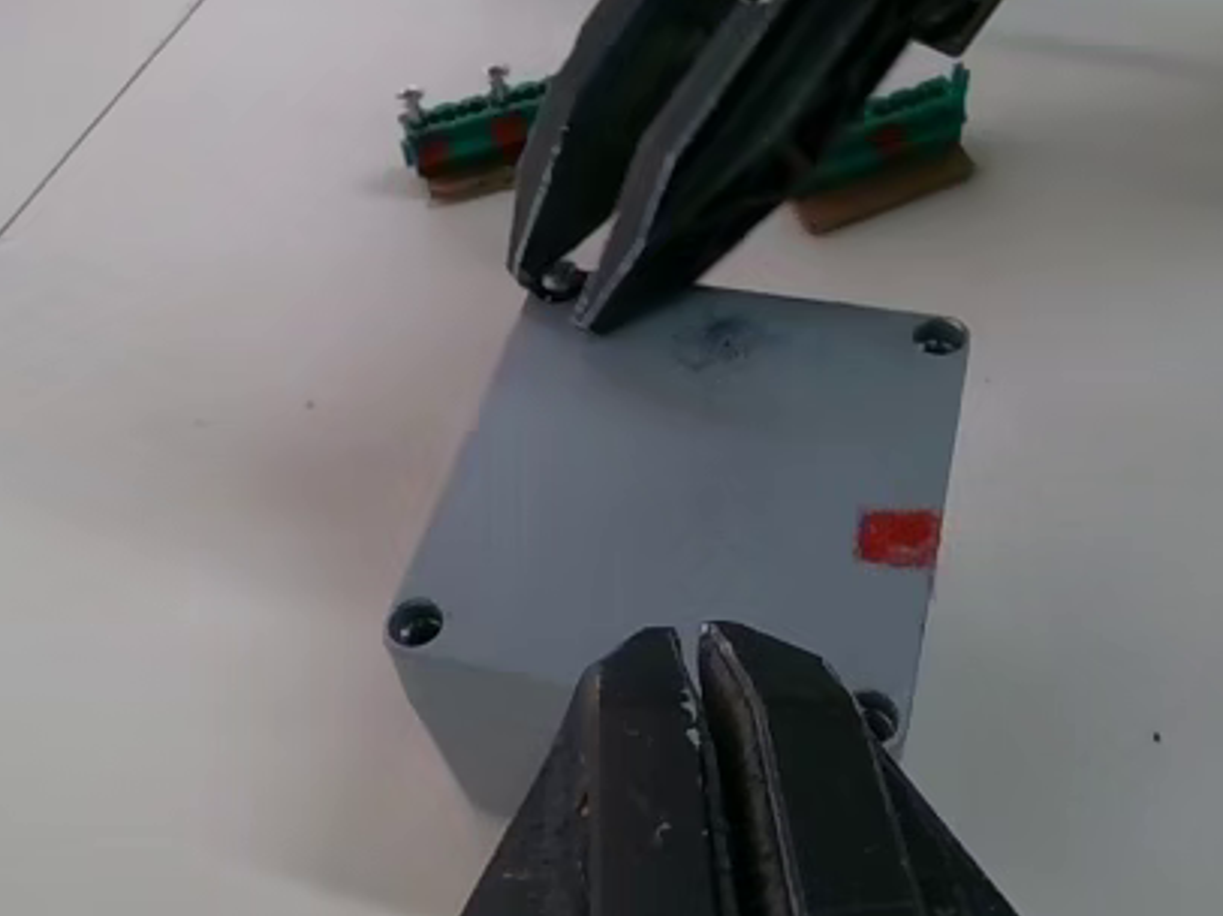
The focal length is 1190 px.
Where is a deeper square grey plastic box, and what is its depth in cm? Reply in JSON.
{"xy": [733, 456], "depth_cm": 16.8}
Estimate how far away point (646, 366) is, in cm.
17.7
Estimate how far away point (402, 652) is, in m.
0.158
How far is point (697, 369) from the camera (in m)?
0.175
